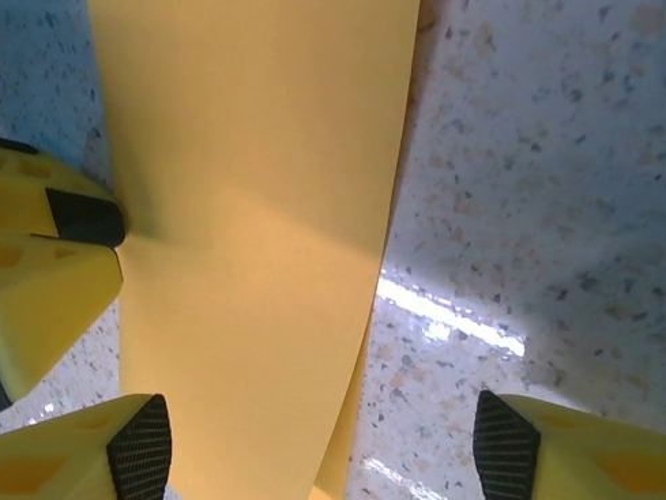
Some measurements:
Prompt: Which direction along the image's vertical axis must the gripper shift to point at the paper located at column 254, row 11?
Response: up

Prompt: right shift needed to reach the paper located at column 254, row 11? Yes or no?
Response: No

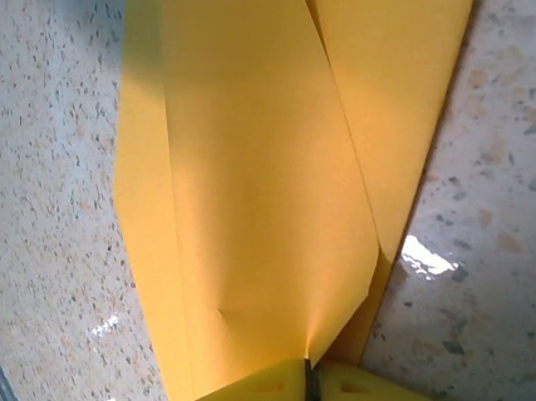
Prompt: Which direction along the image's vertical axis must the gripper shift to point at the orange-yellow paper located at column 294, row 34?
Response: up

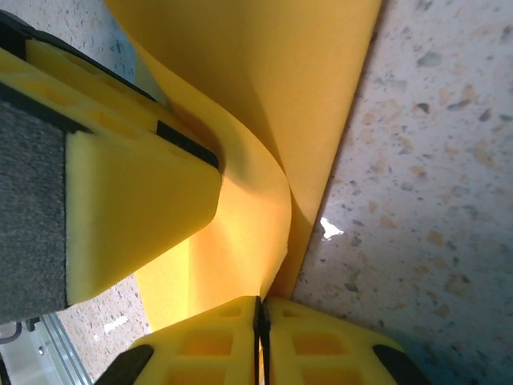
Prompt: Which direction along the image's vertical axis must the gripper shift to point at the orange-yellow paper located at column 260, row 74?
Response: up

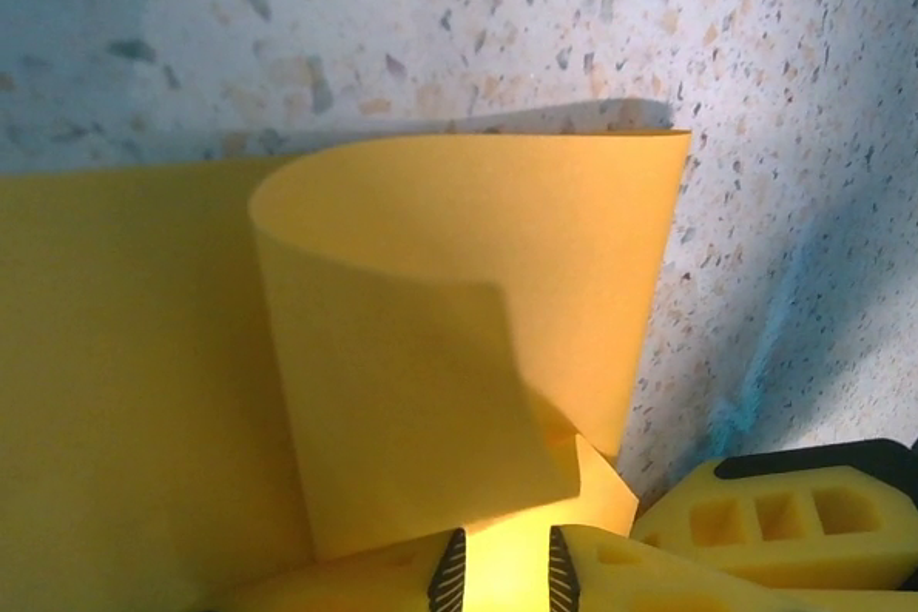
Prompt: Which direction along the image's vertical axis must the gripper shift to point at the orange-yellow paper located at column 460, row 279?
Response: up

